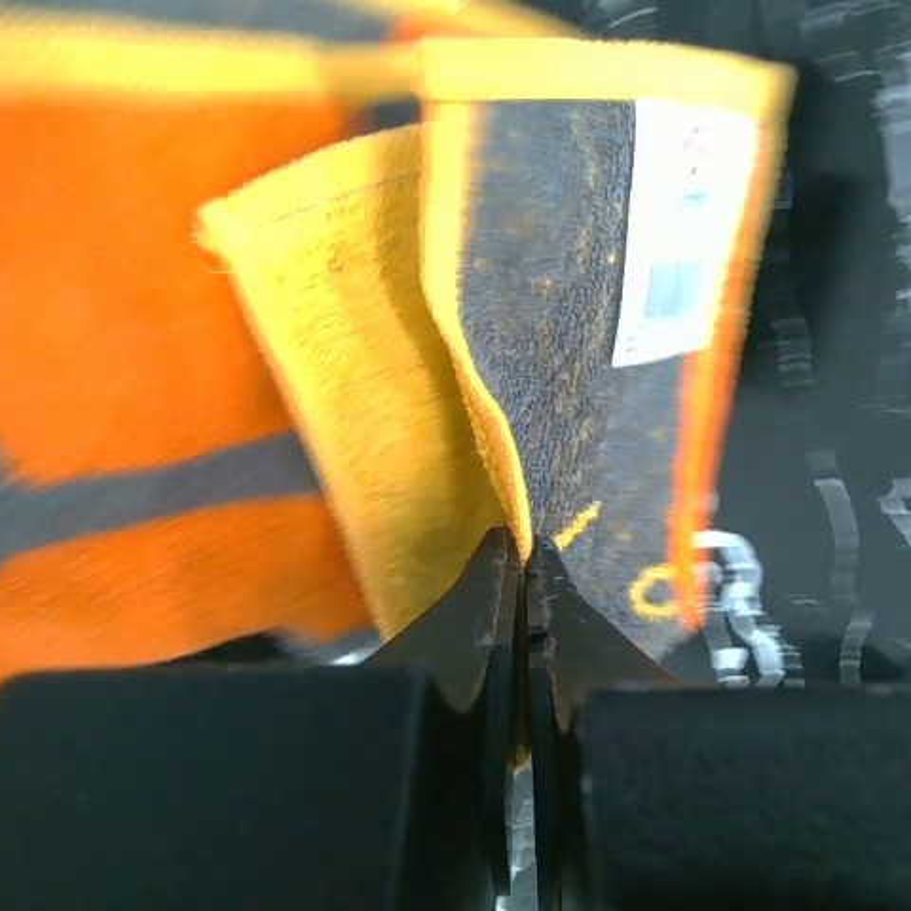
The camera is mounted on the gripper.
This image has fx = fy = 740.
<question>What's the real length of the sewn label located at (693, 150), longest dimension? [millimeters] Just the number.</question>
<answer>48</answer>
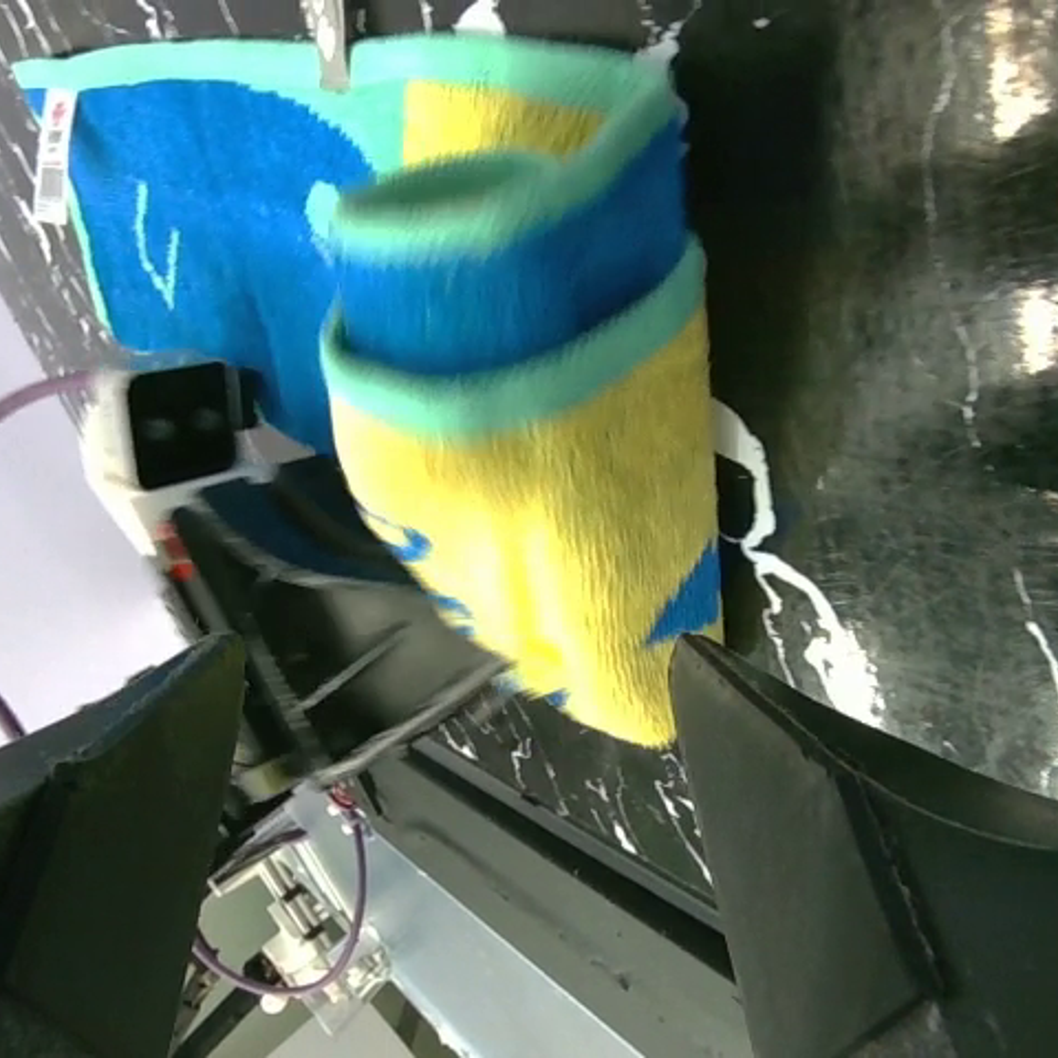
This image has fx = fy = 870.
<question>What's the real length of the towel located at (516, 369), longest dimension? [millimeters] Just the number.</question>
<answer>126</answer>
